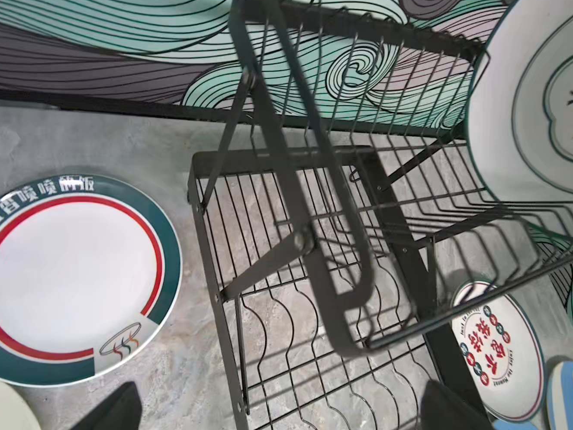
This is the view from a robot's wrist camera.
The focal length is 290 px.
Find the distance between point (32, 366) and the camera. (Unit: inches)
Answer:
About 9.7 in
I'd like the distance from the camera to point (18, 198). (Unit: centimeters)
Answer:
About 28.8 cm
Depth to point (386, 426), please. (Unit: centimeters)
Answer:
About 35.7 cm
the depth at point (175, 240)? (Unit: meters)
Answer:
About 0.327 m
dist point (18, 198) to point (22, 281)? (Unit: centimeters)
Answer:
About 7.8 cm
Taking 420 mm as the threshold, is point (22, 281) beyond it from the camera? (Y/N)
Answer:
N
